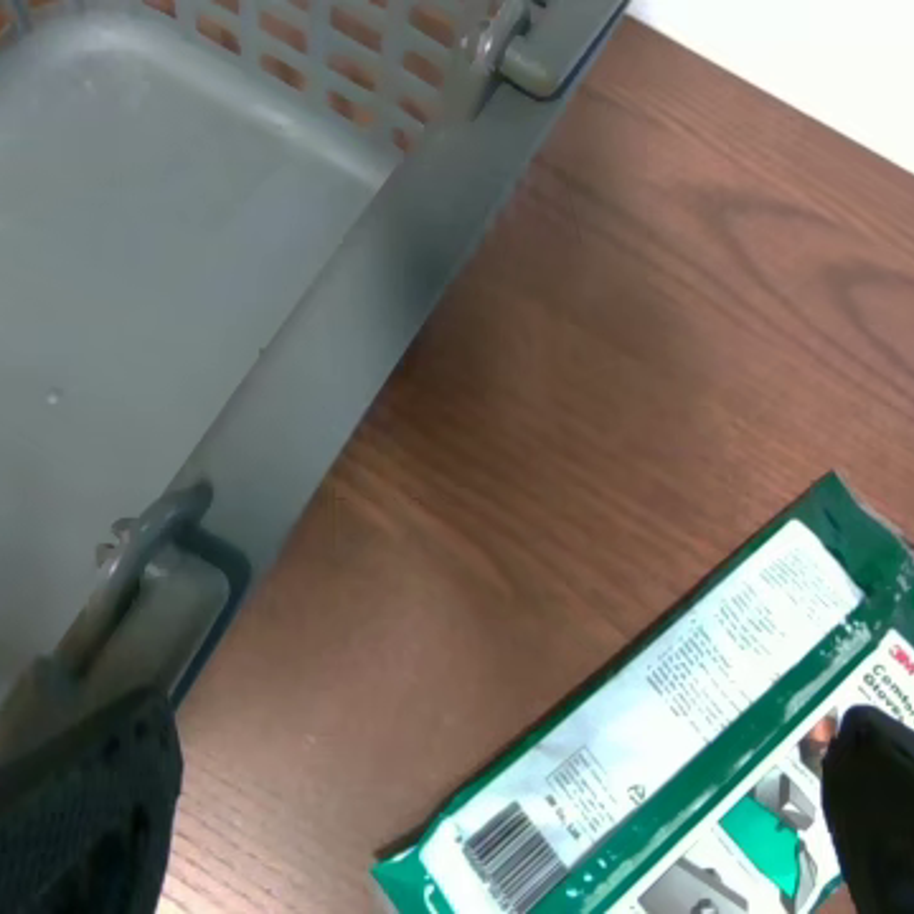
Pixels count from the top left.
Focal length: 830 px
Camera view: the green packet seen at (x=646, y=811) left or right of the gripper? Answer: Right
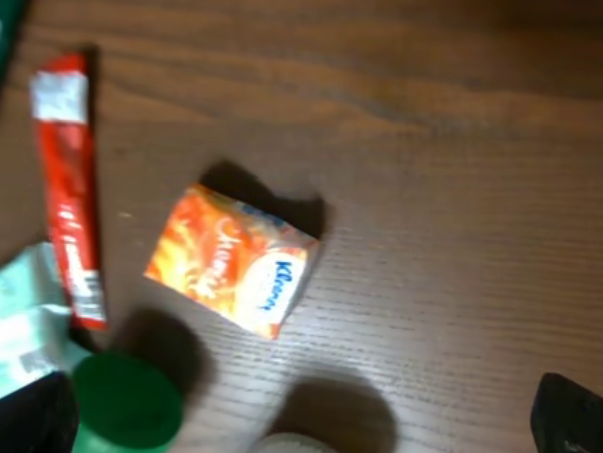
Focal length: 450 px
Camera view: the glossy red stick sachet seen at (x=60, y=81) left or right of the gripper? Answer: Left
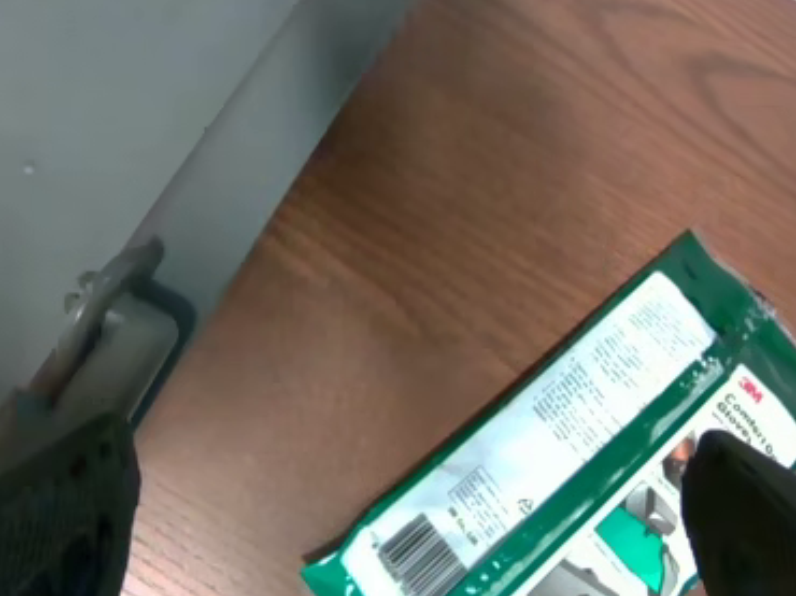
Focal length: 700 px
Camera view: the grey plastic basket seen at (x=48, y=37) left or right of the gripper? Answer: Left
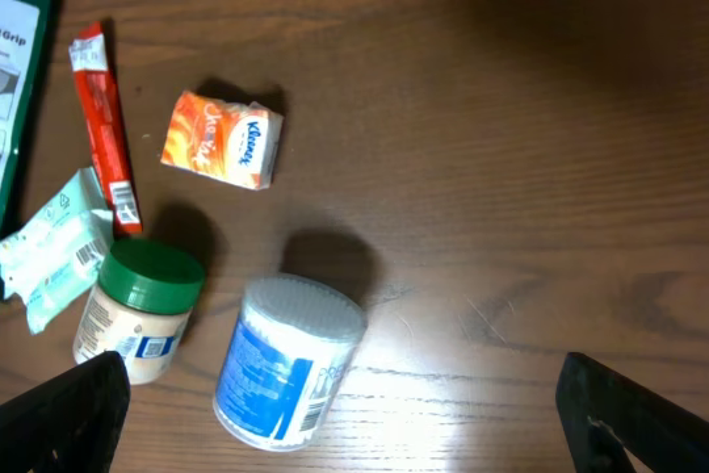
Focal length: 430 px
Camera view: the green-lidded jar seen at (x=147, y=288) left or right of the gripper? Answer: Left
